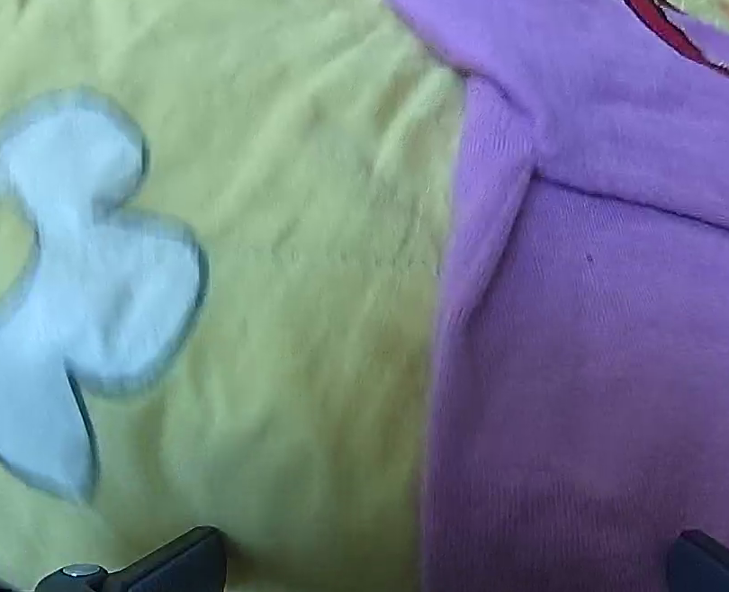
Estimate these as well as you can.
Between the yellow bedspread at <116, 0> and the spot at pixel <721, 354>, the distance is 0.220 m.
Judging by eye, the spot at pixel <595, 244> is 0.184 m from the camera.
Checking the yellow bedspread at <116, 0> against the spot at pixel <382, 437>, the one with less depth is the spot at pixel <382, 437>.
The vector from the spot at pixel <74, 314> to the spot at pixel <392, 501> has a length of 0.075 m.
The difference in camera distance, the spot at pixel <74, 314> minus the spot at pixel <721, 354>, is -0.046 m.
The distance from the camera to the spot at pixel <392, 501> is 0.125 m.
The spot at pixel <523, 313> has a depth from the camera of 0.158 m.
